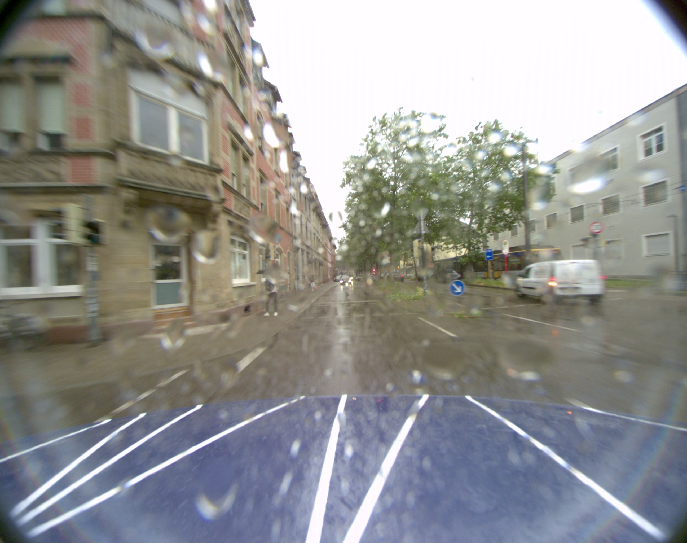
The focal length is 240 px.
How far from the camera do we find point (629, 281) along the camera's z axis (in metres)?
18.1

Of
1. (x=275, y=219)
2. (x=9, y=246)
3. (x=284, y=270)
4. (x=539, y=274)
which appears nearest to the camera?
(x=9, y=246)

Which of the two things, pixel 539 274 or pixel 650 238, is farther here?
pixel 650 238

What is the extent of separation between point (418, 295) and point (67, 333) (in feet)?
46.5

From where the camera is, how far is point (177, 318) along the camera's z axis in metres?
7.29

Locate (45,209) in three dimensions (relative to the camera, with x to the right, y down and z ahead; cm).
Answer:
(-716, -154, 578)

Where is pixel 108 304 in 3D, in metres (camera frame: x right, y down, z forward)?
(-5.81, 0.74, 5.93)

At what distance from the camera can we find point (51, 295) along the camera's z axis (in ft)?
19.9

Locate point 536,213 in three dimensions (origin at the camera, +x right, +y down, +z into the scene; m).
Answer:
(23.26, -7.30, 29.21)

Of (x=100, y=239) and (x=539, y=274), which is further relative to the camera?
(x=539, y=274)

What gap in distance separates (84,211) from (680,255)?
31260mm

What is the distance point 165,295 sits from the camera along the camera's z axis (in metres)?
7.33

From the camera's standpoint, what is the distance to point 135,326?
20.5ft

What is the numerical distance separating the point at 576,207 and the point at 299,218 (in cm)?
2755

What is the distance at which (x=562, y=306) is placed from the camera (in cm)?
916

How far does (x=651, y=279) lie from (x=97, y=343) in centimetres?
3172

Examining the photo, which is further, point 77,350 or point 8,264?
point 8,264

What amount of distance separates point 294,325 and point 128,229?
5.42m

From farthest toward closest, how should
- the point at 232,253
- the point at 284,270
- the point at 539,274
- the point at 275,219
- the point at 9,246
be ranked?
the point at 284,270 → the point at 275,219 → the point at 539,274 → the point at 232,253 → the point at 9,246

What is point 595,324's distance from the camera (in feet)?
28.3

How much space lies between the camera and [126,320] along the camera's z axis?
6.16 meters

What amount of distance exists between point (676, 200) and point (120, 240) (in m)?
31.1

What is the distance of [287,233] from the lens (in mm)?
17308
